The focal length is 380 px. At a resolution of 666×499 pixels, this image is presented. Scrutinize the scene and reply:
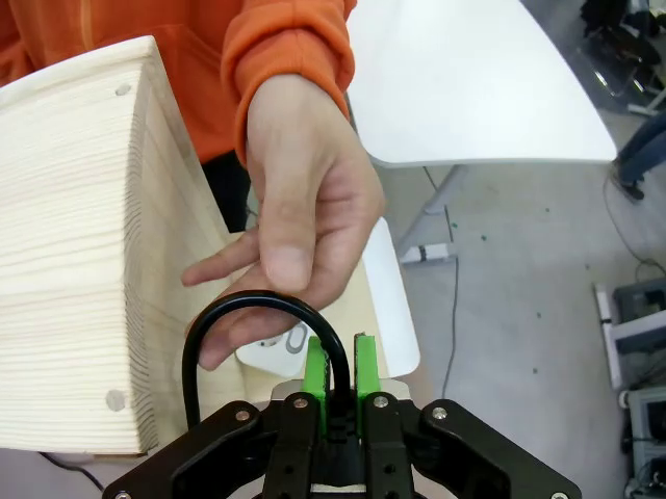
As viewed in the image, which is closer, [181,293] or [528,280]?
[181,293]

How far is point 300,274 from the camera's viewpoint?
0.131 m

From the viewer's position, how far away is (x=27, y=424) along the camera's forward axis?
0.102 m

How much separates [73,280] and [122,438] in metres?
0.063

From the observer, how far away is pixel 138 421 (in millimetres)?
112

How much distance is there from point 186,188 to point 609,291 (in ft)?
6.560

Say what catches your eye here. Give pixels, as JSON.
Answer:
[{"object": "cable", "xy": [240, 304]}]

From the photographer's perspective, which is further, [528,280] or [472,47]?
[528,280]

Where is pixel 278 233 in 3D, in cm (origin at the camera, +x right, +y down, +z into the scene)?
(-1.9, -0.8, 13.1)

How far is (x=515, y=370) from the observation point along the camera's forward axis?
1378mm

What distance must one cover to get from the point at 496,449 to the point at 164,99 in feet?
0.726

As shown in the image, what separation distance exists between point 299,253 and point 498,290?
1.541 metres

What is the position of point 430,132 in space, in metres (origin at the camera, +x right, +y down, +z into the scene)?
(0.164, -0.211, 0.605)

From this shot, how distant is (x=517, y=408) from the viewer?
4.353 ft

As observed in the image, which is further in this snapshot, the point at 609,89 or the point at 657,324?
the point at 609,89

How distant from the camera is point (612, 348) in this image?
141.1 cm

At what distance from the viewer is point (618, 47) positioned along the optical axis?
7.055 feet

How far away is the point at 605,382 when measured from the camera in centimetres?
138.4
